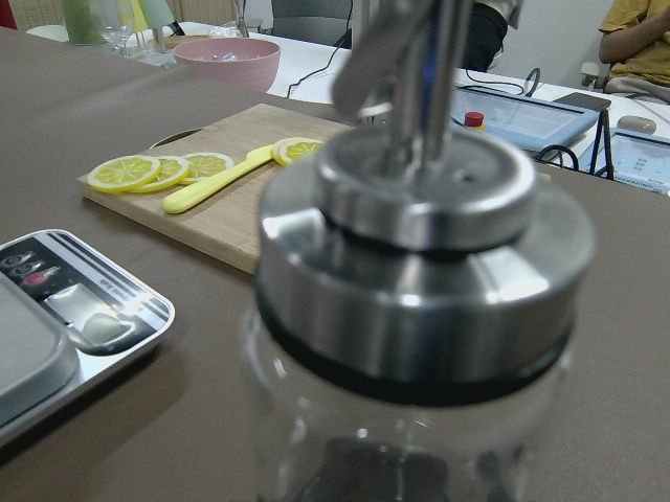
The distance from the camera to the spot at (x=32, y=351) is 22 cm.
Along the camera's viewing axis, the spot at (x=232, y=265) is 33 cm out.
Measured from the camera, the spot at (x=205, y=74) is 82 cm away.
